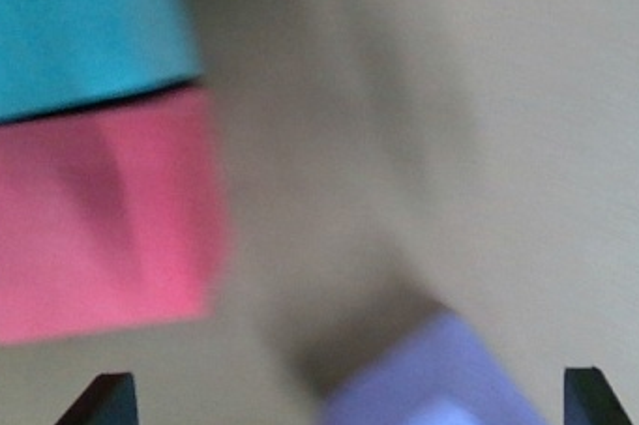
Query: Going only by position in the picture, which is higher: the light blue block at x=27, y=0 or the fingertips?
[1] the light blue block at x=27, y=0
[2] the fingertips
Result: 1
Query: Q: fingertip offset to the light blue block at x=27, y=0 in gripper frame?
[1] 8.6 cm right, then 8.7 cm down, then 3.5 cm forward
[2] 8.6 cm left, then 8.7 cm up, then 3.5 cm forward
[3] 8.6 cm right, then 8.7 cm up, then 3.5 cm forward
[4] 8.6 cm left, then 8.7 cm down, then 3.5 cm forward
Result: 2
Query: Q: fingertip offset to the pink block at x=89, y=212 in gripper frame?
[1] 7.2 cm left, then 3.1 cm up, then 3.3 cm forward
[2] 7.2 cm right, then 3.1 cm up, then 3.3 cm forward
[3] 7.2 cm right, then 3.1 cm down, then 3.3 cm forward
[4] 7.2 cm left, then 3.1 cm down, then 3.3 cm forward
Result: 1
